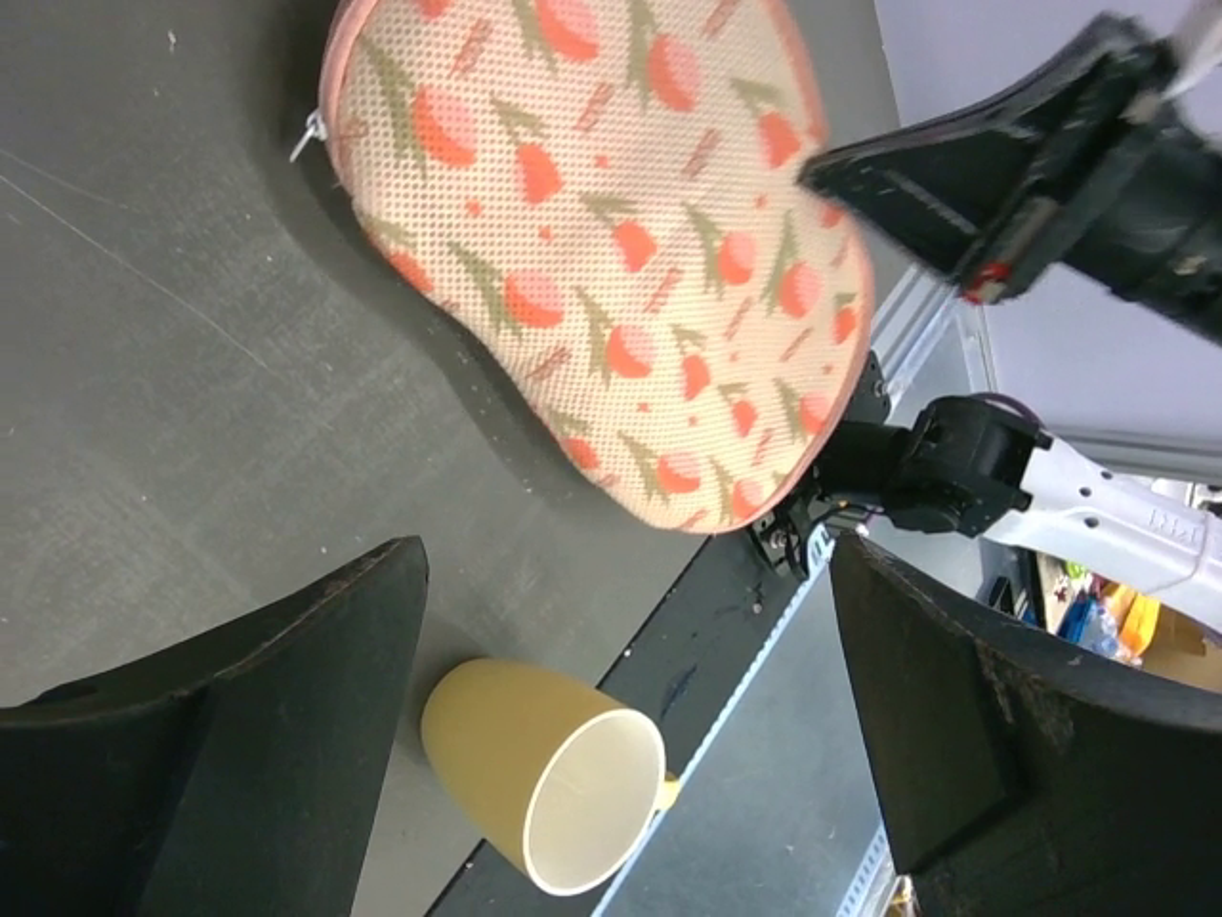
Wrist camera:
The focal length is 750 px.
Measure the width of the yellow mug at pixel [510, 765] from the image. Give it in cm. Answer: 7.4 cm
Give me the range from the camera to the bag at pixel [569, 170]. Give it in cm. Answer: 29.8 cm
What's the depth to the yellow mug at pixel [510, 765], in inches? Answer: 12.0 in
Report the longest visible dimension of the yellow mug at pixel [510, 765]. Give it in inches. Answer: 4.7 in
